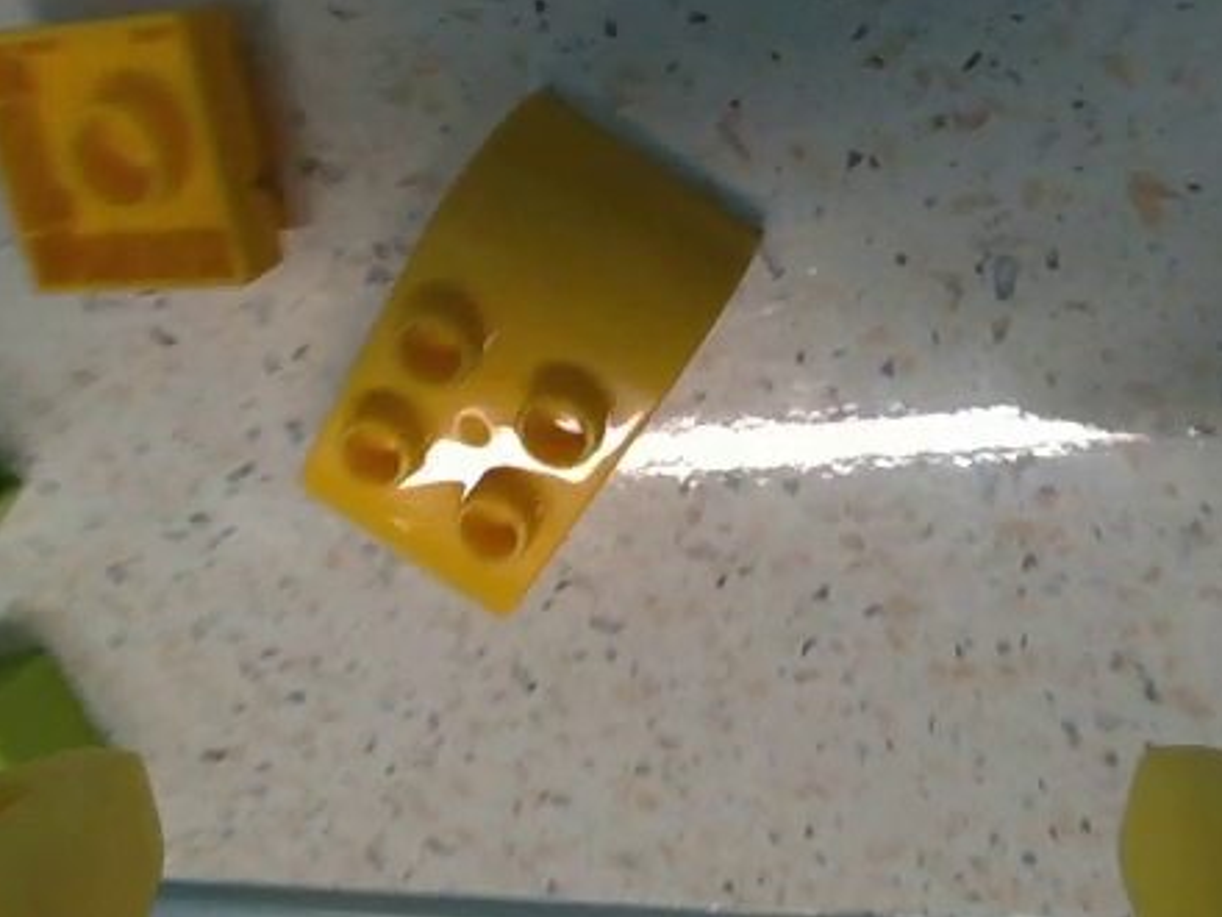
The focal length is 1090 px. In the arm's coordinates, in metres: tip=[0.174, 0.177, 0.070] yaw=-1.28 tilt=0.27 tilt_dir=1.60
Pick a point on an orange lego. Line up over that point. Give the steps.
Orange lego: at (120, 123)
Going straight down, the gripper lands at: (742, 506)
Gap right in the picture ≈ -0.074 m
Gap up in the picture ≈ 0.050 m
Picture right, in the arm's axes = (cos(yaw), sin(yaw)) = (cos(-1.28), sin(-1.28)) = (0.287, -0.958)
Picture up, in the arm's axes = (-sin(yaw), cos(yaw)) = (0.958, 0.287)
Move = gap right × picture right + gap up × picture up = -0.074 × (0.287, -0.958) + 0.050 × (0.958, 0.287) = (0.027, 0.085) m
Goal = tip + move = (0.174, 0.177) + (0.027, 0.085) = (0.201, 0.262) m
Distance to move = √(0.027² + 0.085²) = 0.089 m
Lined up before the move (within 0.02 m)? 0.089 ≥ 0.02, so no
